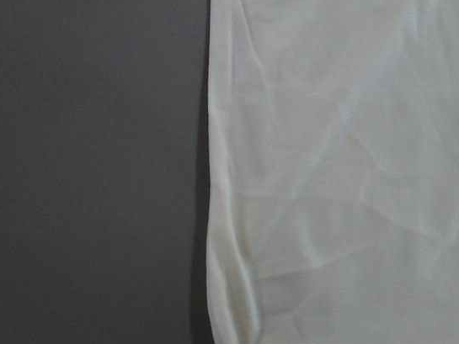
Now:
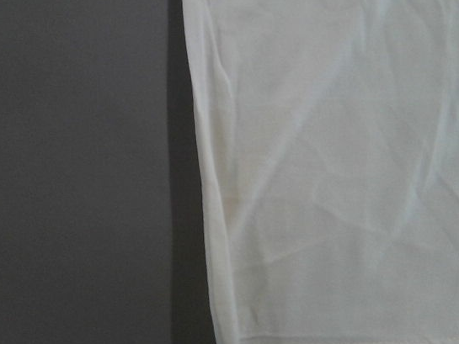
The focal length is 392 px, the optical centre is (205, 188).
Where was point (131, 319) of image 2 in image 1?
[165, 327]
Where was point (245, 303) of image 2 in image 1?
[287, 311]
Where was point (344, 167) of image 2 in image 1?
[394, 164]
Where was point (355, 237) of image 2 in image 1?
[407, 241]
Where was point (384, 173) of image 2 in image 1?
[438, 171]
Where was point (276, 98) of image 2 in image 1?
[321, 89]
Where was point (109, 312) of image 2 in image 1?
[140, 319]
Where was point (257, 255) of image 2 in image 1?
[300, 259]
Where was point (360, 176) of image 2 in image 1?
[412, 174]
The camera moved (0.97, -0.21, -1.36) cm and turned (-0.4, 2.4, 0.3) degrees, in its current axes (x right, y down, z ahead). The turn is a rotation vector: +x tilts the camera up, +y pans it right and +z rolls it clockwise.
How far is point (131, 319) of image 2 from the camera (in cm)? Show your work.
Match in image 1: (165, 327)
Lens distortion: small
With the camera's turn undone = (165, 327) rotated by (0.4, -2.4, -0.3) degrees = (149, 325)
Shift in x = 149 - 131 = 18 px
Pixels from centre = 149 - 205 = -56 px
Depth = (focal length × move right - pixels from centre × move ahead) / shift = (392 × 0.97 - (-56) × (-1.36)) / 18 = (380.24 - 76.16) / 18 = 304.08 / 18 = 16.9 cm
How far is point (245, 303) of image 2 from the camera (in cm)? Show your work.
Match in image 1: (287, 311)
Lens distortion: small
With the camera's turn undone = (287, 311) rotated by (0.4, -2.4, -0.3) degrees = (270, 307)
Shift in x = 270 - 245 = 25 px
Pixels from centre = 270 - 205 = 65 px
Depth = (focal length × move right - pixels from centre × move ahead) / shift = (392 × 0.97 - 65 × (-1.36)) / 25 = (380.24 - (-88.4)) / 25 = 468.64 / 25 = 18.7 cm
